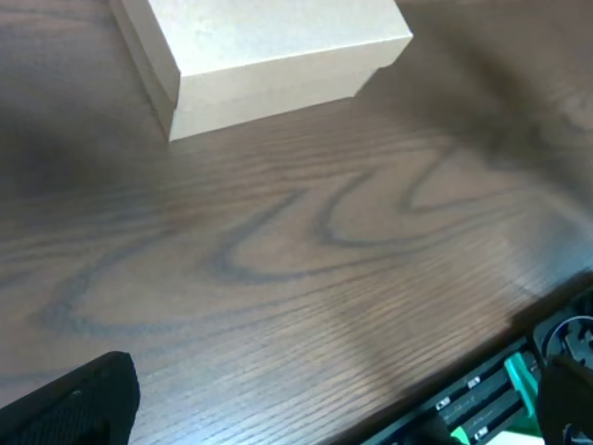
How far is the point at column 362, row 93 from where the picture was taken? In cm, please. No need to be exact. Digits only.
44
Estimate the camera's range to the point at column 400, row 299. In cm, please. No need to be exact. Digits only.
39
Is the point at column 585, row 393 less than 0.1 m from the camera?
Yep.
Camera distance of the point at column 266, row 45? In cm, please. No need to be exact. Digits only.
29
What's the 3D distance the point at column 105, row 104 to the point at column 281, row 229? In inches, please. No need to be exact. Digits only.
7
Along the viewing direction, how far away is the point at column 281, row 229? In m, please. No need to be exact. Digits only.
0.37
